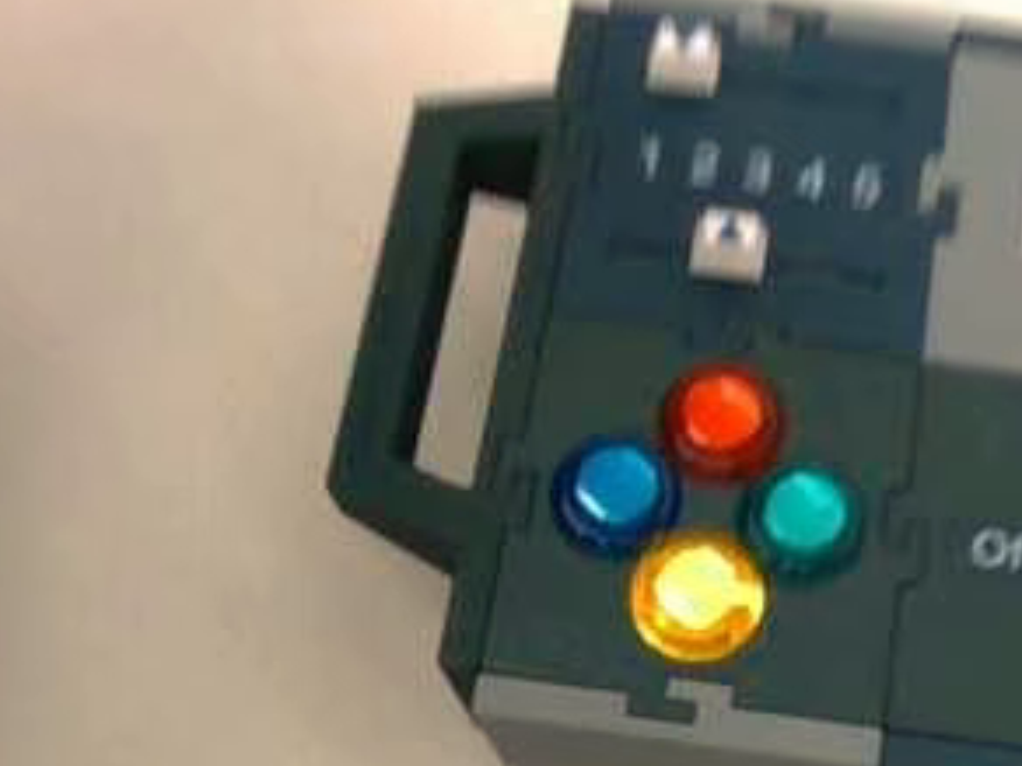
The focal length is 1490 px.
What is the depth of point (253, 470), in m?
0.464
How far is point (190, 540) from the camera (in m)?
0.457
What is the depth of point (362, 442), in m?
0.376
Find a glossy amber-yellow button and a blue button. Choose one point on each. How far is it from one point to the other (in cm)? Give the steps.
Glossy amber-yellow button: at (694, 592), depth ≈ 35.8 cm
Blue button: at (607, 491), depth ≈ 36.5 cm
Offset in the image plane ≈ 3.3 cm
Depth offset = 36.5 - 35.8 = 0.7 cm
Distance = sqrt(offset in the image plane^2 + depth offset^2) = sqrt(3.3^2 + 0.7^2) = 3.4 cm
